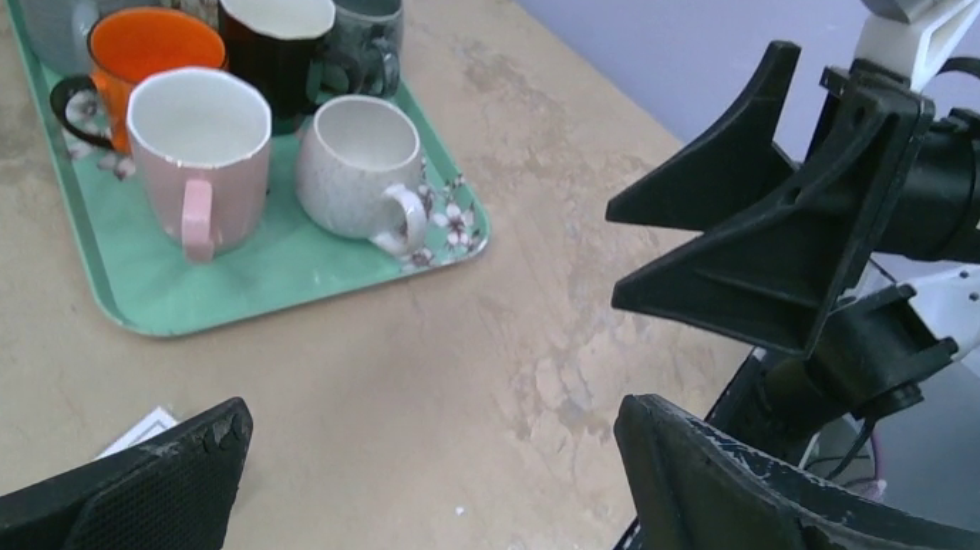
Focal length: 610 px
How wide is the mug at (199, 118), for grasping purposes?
75mm
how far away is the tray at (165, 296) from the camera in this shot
421mm
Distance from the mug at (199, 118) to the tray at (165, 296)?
123mm
